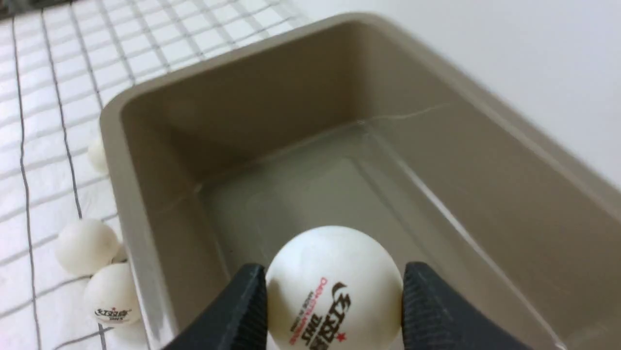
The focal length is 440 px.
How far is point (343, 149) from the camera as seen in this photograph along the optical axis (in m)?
0.379

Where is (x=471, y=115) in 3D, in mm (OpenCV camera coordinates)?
(93, -41, 271)

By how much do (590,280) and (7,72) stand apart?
62.9 cm

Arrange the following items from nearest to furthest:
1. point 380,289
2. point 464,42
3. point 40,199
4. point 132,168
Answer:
point 380,289
point 132,168
point 464,42
point 40,199

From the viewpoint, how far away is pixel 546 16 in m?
0.220

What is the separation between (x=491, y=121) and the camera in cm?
25.7

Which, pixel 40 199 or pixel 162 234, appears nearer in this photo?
pixel 162 234

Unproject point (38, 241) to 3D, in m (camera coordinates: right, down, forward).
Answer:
(-0.221, 0.046, 0.346)

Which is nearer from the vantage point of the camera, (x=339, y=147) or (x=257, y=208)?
(x=257, y=208)

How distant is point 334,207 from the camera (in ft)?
1.120

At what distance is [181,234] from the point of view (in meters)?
0.272

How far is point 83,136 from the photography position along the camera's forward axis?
430mm

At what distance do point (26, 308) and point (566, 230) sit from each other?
1.153ft

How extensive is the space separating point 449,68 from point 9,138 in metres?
0.422

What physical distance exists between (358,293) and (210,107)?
0.258 m

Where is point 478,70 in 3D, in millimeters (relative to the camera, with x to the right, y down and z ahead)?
(101, -71, 282)

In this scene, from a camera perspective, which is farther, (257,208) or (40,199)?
(40,199)

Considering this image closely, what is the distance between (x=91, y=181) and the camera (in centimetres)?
38.5

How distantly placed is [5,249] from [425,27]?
1.184ft

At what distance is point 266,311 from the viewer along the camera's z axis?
113 millimetres

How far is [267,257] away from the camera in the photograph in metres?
0.312

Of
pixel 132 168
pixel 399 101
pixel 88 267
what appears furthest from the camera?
pixel 399 101

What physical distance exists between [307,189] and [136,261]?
162mm
